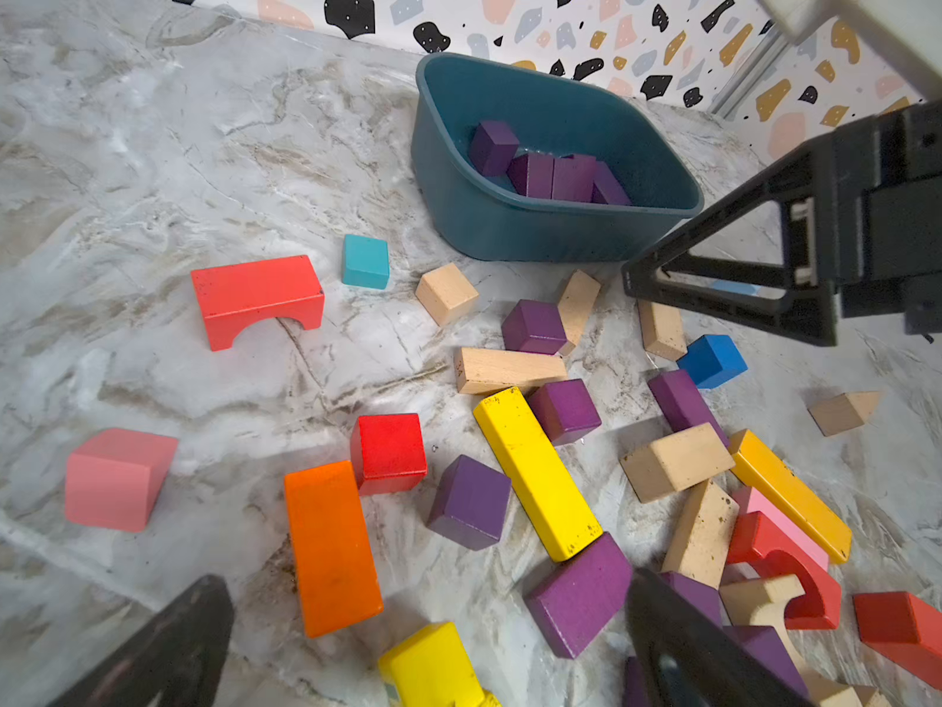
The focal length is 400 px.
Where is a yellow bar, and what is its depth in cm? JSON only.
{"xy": [567, 526], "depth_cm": 20.6}
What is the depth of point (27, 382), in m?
0.17
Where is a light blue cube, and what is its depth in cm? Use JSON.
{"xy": [367, 251], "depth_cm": 25.1}
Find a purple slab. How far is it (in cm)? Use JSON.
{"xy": [574, 602], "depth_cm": 19.0}
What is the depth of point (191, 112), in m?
0.28
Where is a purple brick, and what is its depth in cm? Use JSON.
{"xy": [563, 406], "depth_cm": 22.5}
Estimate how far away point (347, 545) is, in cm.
15.9
